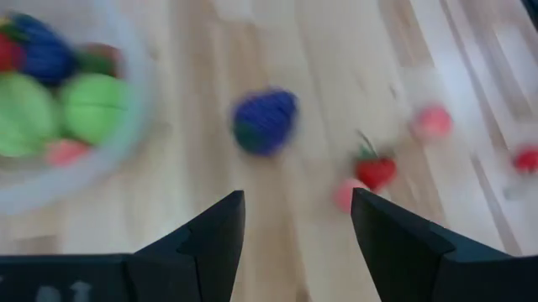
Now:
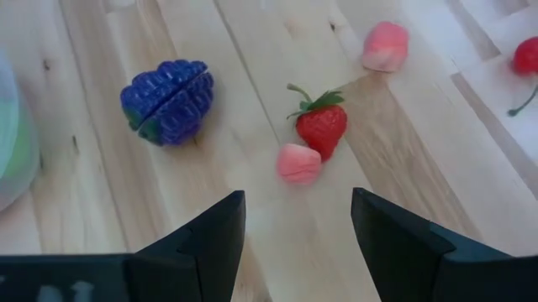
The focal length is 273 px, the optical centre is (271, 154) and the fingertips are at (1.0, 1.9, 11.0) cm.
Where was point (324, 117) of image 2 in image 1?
[377, 165]
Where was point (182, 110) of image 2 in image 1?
[275, 129]
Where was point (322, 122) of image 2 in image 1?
[376, 168]
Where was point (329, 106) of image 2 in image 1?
[383, 159]
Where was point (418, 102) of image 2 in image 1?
[443, 170]
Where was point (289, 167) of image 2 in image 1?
[346, 196]
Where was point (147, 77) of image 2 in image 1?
[260, 100]
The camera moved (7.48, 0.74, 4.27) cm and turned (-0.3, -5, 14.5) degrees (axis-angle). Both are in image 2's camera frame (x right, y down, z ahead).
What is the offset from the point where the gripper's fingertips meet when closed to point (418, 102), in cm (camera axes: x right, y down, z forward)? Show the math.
Same point in image 1: (443, 170)
Lens distortion: small
Without the rotation = (443, 170) rotated by (0.3, 5, -14.5) degrees = (476, 120)
Parallax in x = 476 - 418 = 58 px
Pixels from centre = 476 - 271 = 205 px
Depth = (focal length * move right - pixels from centre * move ahead) / parallax = (273 * 7.48 - 205 * 4.27) / 58 = (2042.04 - 875.35) / 58 = 1166.69 / 58 = 20.1 cm
Right of the camera = (x - centre x) * depth / focal length = (418 - 271) * 20.1 / 273 = 10.8 cm
Down from the camera = (y - centre y) * depth / focal length = (102 - 154) * 20.1 / 273 = -3.8 cm
From the fingertips = (right, down, depth) - fingertips = (10.8, -3.8, 20.1) - (1.0, 1.9, 11.0) = (9.8, -5.7, 9.1) cm
Would the fingertips close on that exact spot? no
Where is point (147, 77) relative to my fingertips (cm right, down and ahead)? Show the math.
Same point in image 1: (260, 100)
Lens distortion: small
Without the rotation = (260, 100) rotated by (0.3, 5, -14.5) degrees = (270, 100)
Parallax in x = 270 - 147 = 123 px
Pixels from centre = 270 - 271 = -1 px
Depth = (focal length * move right - pixels from centre * move ahead) / parallax = (273 * 7.48 - (-1) * 4.27) / 123 = (2042.04 - (-4.27)) / 123 = 2046.31 / 123 = 16.6 cm
Right of the camera = (x - centre x) * depth / focal length = (147 - 271) * 16.6 / 273 = -7.5 cm
Down from the camera = (y - centre y) * depth / focal length = (77 - 154) * 16.6 / 273 = -4.7 cm
From the fingertips = (right, down, depth) - fingertips = (-7.5, -4.7, 16.6) - (1.0, 1.9, 11.0) = (-8.5, -6.6, 5.6) cm
Would the fingertips close on that exact spot? no
